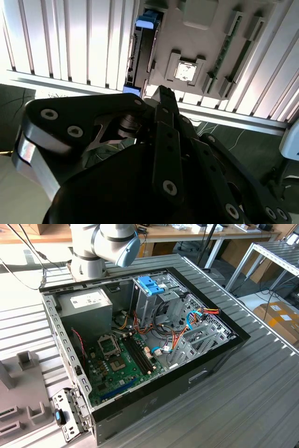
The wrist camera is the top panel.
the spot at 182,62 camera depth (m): 0.335
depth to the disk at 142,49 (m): 0.192
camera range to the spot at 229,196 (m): 0.071
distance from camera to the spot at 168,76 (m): 0.353
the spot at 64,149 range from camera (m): 0.071
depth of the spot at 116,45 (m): 0.346
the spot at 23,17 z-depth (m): 0.329
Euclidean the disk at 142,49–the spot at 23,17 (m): 0.278
